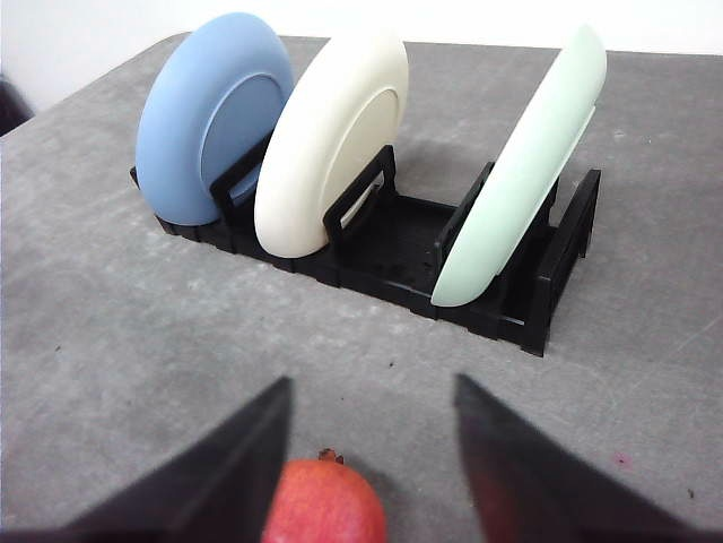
Which way the blue plate located at (221, 89) moves to reach the black rack located at (388, 255), left or right in the image: right.
The vertical direction in the picture that takes the white plate located at (345, 106) to the black rack located at (388, 255) is down.
the depth move for the black rack located at (388, 255) to reach the pomegranate, relative to the camera, is closer
The way the black rack located at (388, 255) must go, vertically in the frame, to land at the pomegranate is down.
Carrying the white plate located at (345, 106) to the blue plate located at (221, 89) means a horizontal move to the left in the frame.
Going from the pomegranate located at (324, 502) to the blue plate located at (221, 89) in camera left/right, up/down and forward/back terms: 9.5 centimetres to the left, 25.1 centimetres up and 15.7 centimetres forward.
